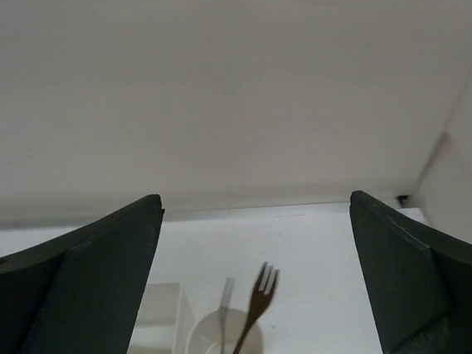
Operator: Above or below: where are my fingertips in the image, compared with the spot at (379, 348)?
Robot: above
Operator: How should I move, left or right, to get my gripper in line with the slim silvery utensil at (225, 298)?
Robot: left
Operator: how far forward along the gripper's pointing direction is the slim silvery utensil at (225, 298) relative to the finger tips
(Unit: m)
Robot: 0.050
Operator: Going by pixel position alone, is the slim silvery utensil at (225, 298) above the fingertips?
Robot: no
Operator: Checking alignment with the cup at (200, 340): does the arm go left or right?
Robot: left
